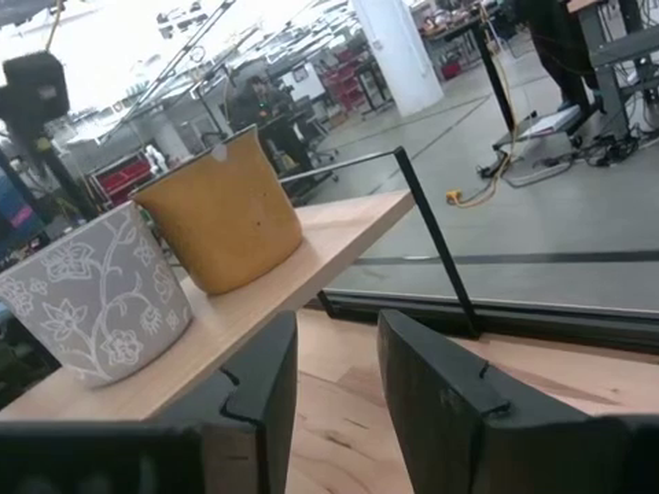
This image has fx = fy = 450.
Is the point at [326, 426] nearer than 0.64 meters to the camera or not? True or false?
true
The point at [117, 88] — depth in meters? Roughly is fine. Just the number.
3.9
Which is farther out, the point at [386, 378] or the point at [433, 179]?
point at [433, 179]
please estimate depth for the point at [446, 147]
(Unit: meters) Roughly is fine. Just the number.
3.9
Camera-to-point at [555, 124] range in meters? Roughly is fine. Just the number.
3.0
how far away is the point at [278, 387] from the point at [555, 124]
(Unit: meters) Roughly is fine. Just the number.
3.3
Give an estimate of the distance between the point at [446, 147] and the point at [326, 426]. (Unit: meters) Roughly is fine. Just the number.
3.8
